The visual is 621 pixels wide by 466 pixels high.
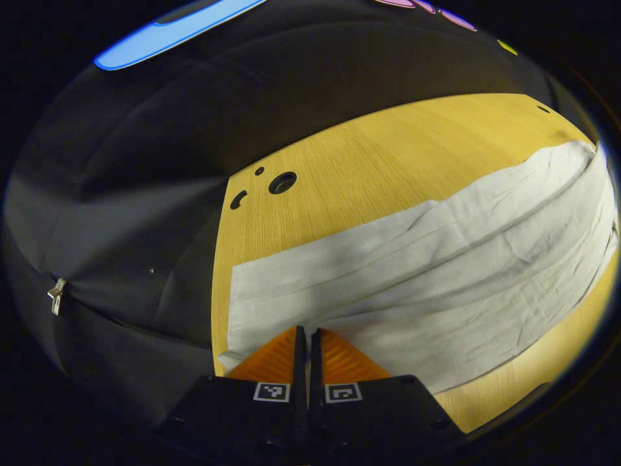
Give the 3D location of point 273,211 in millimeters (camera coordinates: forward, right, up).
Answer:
(305, -56, 36)

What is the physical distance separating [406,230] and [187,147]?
40.0 cm

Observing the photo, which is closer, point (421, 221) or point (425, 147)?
point (421, 221)

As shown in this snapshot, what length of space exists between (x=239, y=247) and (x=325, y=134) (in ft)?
0.977

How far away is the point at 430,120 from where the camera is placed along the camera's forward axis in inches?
10.72

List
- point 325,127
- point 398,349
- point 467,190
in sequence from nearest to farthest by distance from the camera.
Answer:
1. point 398,349
2. point 467,190
3. point 325,127

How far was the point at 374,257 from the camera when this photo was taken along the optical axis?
0.592ft

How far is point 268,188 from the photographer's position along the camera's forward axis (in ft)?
1.141

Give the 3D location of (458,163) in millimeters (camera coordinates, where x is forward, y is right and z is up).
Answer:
(204, 191, 103)

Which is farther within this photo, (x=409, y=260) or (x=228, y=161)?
(x=228, y=161)

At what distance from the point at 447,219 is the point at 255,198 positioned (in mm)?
296

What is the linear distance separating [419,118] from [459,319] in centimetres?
36.8

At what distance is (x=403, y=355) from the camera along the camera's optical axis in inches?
4.60

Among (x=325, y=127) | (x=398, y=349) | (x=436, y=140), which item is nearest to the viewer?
(x=398, y=349)

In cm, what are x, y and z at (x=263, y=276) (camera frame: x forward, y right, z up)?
(22.5, -5.3, -5.5)

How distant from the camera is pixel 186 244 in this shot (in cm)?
43.7

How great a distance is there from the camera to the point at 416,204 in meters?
0.200

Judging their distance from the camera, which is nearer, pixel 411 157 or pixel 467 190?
pixel 467 190

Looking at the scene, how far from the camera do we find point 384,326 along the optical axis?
0.137 meters

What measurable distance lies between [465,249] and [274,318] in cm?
19.2

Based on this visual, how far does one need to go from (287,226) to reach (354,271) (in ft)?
0.411

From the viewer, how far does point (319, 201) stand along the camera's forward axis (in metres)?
0.273

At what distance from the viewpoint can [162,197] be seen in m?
0.381
